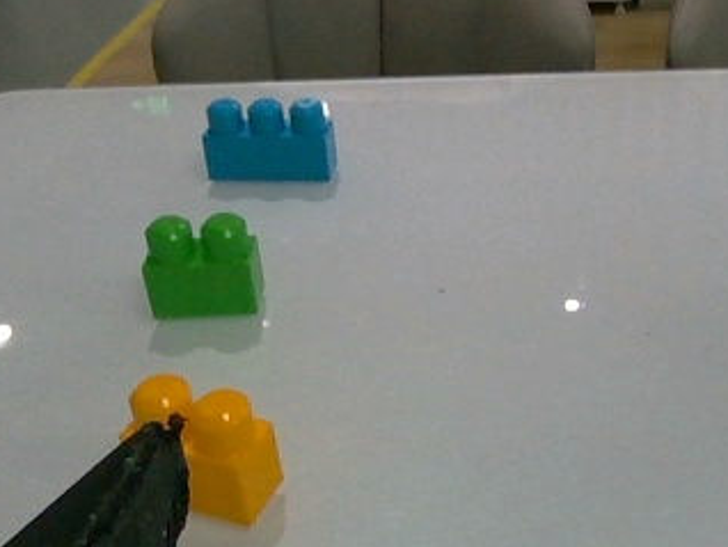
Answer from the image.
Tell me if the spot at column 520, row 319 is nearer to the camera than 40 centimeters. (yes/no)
No
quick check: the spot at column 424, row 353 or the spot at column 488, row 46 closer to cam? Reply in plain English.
the spot at column 424, row 353
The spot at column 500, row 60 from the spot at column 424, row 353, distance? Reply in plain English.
They're about 52.6 centimeters apart.
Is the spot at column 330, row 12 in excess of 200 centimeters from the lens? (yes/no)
No
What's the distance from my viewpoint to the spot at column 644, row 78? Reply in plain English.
Close to 85.7 centimeters.
